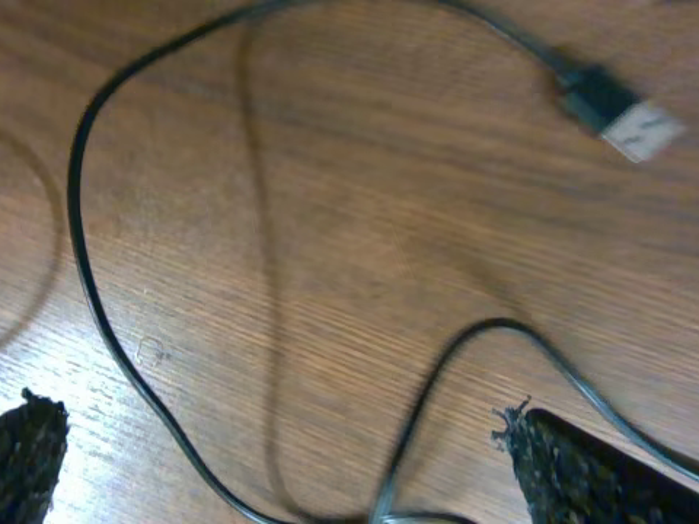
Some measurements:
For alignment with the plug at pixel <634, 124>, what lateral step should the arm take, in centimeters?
10.5 to the right
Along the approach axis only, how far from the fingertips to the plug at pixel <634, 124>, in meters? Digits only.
0.080
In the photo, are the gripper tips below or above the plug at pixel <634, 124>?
below
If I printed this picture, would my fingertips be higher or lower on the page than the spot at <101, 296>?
lower
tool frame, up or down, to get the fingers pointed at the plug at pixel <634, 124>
up
